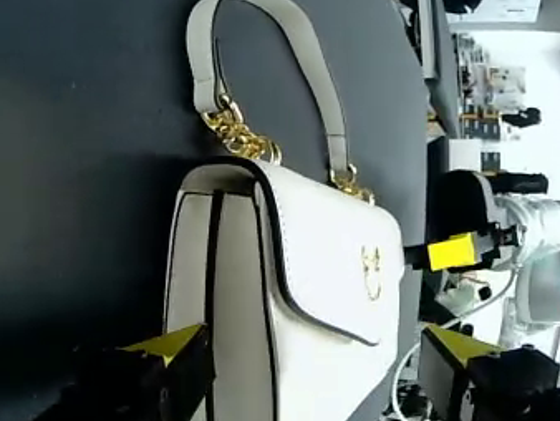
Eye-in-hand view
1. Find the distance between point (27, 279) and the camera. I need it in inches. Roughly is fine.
4 in.
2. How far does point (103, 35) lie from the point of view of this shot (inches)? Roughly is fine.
4 in.
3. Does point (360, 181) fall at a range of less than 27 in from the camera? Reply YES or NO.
YES.
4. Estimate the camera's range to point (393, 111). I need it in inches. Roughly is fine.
19 in.
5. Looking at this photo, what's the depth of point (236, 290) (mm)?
126 mm.
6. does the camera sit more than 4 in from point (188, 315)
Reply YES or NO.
YES.
